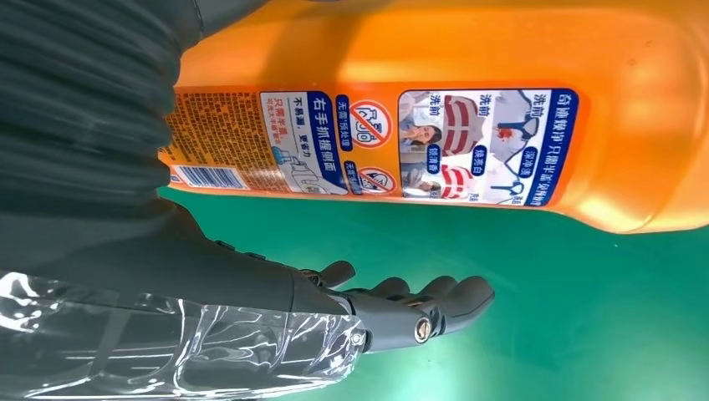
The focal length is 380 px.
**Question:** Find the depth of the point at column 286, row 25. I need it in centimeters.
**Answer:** It's 11.4 centimeters away.

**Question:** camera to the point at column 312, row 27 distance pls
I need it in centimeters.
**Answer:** The camera is 11.2 centimeters from the point at column 312, row 27.

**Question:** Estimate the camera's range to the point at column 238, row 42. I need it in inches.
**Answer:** The camera is 4.7 inches from the point at column 238, row 42.

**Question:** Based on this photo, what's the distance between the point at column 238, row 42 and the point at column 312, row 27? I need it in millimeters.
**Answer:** Best guess: 25 millimeters.

